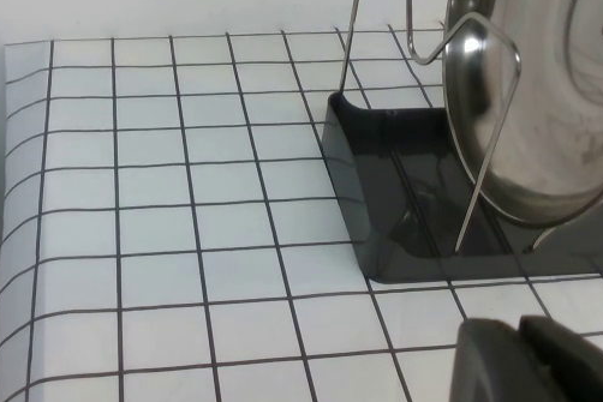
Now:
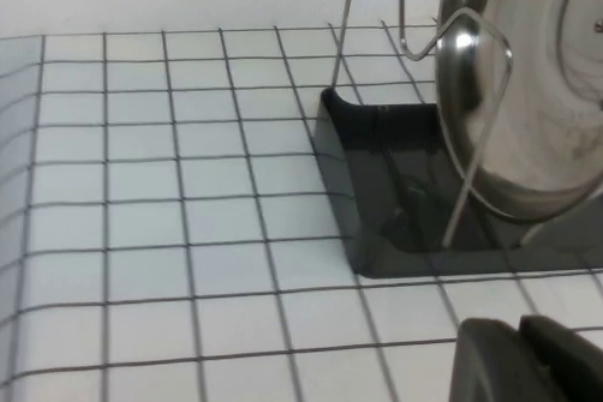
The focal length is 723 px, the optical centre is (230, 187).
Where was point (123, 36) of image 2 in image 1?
[130, 41]
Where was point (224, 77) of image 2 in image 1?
[231, 82]
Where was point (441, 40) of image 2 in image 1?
[449, 44]
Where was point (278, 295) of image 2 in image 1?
[290, 301]
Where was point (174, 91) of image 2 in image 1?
[183, 96]
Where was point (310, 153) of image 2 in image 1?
[319, 157]
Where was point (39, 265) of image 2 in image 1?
[53, 271]
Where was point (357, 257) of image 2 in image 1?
[368, 262]
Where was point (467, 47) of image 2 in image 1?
[475, 51]
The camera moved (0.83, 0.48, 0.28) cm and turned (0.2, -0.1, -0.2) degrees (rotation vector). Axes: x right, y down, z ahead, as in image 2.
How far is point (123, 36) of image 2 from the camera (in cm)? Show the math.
Match in image 1: (130, 41)
Lens distortion: small
Without the rotation = (130, 41) rotated by (-0.2, 0.1, 0.2) degrees = (132, 43)
Shift in x = 132 − 123 = 9 px, too small to triangulate
Depth by eye ≈ 59.9 cm
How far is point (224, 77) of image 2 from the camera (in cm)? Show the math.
Match in image 1: (231, 82)
Lens distortion: small
Without the rotation = (231, 82) rotated by (-0.2, 0.1, 0.2) degrees = (233, 85)
Shift in x = 233 − 224 = 9 px, too small to triangulate
Depth by eye ≈ 56.4 cm
